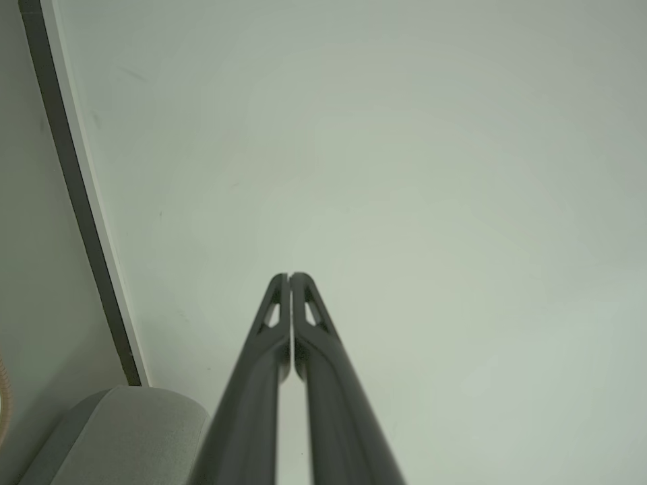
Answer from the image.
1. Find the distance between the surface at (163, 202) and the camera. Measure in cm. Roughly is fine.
69 cm
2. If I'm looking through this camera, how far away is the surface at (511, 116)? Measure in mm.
681 mm
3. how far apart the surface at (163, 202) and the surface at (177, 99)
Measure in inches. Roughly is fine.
9 in
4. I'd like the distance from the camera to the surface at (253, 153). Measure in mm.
667 mm
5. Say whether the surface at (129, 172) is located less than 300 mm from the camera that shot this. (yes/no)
no
